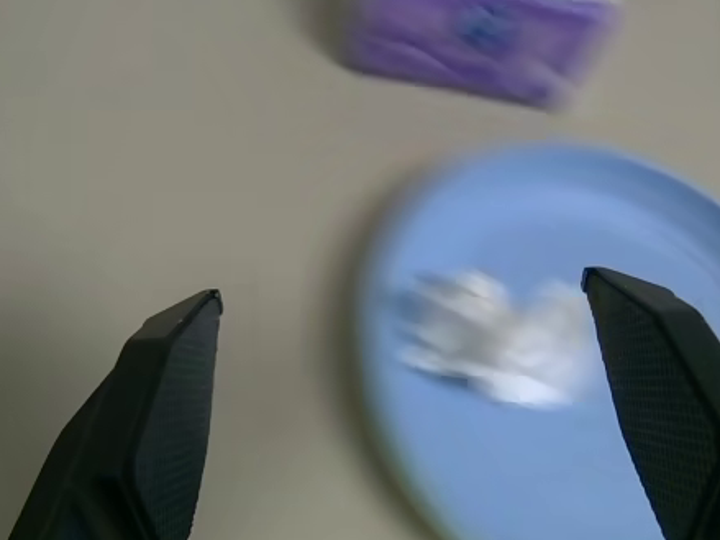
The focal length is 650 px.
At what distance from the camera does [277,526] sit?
0.209 m

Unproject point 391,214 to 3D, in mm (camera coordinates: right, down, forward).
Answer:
(14, -25, 286)

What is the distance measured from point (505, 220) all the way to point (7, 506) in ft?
0.722

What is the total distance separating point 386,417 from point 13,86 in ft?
0.663

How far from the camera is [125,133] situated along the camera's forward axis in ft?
0.879

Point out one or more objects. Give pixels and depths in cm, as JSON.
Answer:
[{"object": "tissue", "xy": [494, 334], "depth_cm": 25.8}]

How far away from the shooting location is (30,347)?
21.5 cm

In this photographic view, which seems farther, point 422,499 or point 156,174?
point 156,174

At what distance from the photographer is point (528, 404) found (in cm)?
25.4

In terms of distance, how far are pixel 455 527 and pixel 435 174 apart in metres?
0.160

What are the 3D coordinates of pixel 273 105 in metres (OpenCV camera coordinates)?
(-0.040, -0.076, 0.298)

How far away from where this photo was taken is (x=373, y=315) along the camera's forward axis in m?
0.235

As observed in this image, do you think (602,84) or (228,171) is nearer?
(228,171)

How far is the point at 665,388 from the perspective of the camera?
92 millimetres

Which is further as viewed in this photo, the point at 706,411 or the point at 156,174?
the point at 156,174

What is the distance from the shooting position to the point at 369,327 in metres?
0.234

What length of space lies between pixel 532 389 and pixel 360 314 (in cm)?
7.4

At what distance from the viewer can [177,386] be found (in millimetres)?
100
